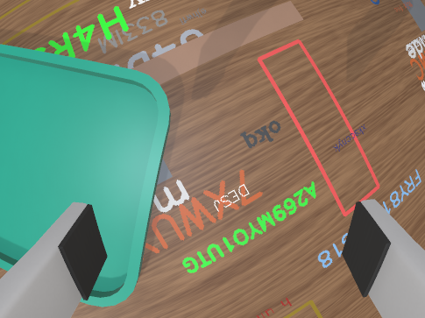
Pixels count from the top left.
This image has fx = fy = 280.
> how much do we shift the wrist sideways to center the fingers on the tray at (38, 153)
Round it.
Maybe 11 cm left.
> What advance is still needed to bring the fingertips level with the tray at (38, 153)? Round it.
Approx. 6 cm.
